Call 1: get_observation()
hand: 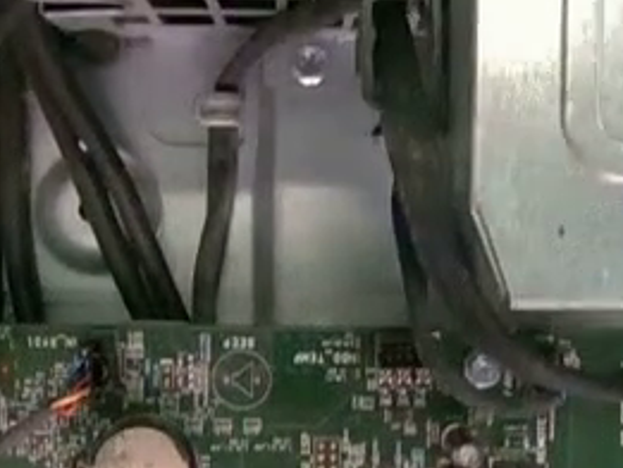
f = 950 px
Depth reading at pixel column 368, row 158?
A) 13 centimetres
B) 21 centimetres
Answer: B)
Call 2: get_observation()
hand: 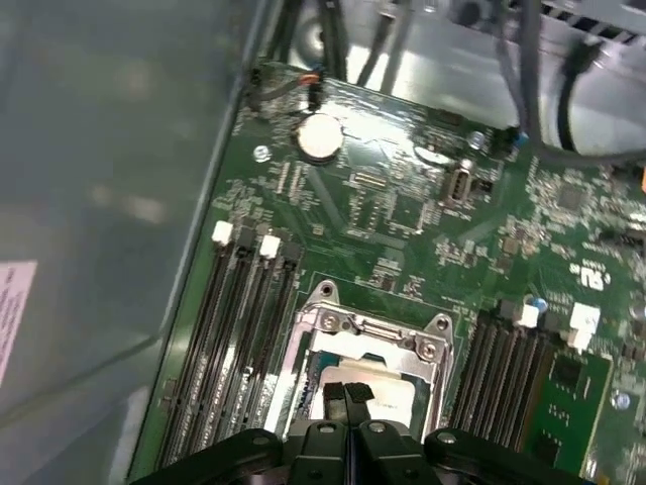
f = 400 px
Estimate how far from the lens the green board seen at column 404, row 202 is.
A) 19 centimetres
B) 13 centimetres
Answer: A)
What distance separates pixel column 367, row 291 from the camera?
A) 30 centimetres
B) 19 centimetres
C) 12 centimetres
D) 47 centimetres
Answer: B)
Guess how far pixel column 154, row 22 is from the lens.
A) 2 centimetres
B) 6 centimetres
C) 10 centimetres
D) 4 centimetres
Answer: C)
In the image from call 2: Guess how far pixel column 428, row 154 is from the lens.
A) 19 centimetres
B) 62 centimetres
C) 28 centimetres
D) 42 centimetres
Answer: A)
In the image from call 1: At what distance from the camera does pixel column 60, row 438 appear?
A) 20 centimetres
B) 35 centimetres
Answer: A)
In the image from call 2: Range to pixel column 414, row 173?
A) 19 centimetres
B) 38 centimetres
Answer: A)
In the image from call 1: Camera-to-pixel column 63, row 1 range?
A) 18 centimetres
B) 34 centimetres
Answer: A)
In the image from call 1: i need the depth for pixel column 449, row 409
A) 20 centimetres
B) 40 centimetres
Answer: A)
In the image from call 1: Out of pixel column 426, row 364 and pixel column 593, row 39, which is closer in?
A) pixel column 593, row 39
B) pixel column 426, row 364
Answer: A)
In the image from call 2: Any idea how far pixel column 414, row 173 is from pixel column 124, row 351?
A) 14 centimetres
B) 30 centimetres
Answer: A)
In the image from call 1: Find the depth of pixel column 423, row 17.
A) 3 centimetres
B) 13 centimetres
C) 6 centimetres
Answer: B)
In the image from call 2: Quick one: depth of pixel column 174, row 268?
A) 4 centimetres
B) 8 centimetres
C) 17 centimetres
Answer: C)
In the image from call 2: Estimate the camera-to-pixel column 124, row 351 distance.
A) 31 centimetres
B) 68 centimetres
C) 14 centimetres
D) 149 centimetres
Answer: C)
